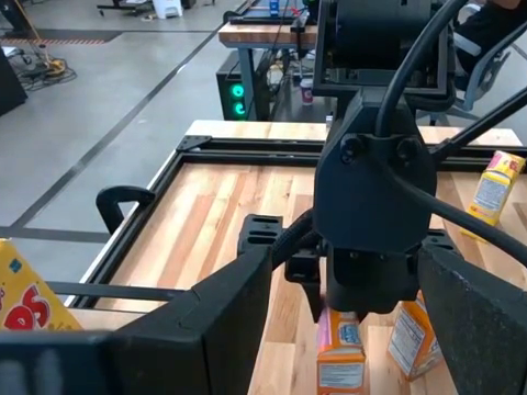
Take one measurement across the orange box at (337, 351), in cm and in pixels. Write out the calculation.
Real size ≈ 3.7 cm
Opposite edges: (318, 351), (363, 351)
Size in pixels = 363 - 318 = 45 px
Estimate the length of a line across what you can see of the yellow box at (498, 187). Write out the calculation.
Real size ≈ 4.3 cm
Opposite edges: (480, 179), (509, 192)
Size in pixels = √((509 - 480)² + (192 - 179)²) = 32 px
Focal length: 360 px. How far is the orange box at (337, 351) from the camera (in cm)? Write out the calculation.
Distance from the camera = focal length · real size / size in pixels = 360 · 3.7 / 45 = 29.6 cm
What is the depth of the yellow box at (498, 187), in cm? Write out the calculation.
Distance from the camera = focal length · real size / size in pixels = 360 · 4.3 / 32 = 48.4 cm
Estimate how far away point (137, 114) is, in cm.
289.4
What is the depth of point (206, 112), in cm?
291.4
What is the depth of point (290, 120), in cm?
257.0
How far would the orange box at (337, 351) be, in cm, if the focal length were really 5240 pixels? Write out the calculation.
Distance from the camera = focal length · real size / size in pixels = 5240 · 3.7 / 45 = 430.8 cm
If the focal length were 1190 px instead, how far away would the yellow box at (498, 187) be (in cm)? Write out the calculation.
Distance from the camera = focal length · real size / size in pixels = 1190 · 4.3 / 32 = 159.9 cm
